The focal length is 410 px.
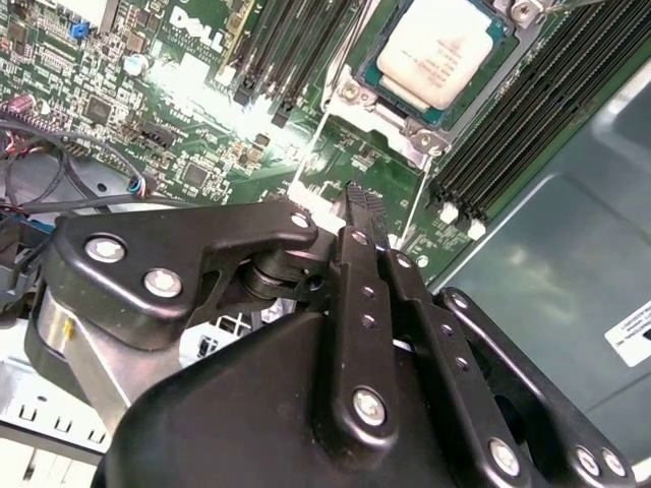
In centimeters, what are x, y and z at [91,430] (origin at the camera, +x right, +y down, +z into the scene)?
(-13.3, 10.8, 22.7)

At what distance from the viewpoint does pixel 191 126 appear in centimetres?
21.6

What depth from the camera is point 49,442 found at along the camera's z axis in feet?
0.76

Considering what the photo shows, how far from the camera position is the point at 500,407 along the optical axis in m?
0.10

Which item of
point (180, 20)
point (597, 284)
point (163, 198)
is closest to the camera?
point (597, 284)

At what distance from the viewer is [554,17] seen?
18.4 centimetres

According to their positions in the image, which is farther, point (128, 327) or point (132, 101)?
point (132, 101)

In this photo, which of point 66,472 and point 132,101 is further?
point 66,472

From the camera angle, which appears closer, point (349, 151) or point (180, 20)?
point (180, 20)

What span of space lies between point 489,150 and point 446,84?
0.152 ft

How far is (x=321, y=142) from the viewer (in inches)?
8.63

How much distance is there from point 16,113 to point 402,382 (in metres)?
0.24

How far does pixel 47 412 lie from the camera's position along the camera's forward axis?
0.718 feet

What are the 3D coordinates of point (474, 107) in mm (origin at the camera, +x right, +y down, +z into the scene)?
(77, -69, 205)

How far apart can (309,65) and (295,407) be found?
0.567 feet

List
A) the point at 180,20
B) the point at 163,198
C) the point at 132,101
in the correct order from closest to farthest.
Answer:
the point at 180,20
the point at 132,101
the point at 163,198

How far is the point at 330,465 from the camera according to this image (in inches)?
2.28

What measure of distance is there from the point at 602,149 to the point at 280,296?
0.18 m

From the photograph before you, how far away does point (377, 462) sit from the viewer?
0.196 feet

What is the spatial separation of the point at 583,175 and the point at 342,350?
0.19 m

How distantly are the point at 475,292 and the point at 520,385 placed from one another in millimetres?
136

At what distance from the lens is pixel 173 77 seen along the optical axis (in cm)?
20.2

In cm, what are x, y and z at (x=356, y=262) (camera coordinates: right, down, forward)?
(0.9, 0.6, 10.7)
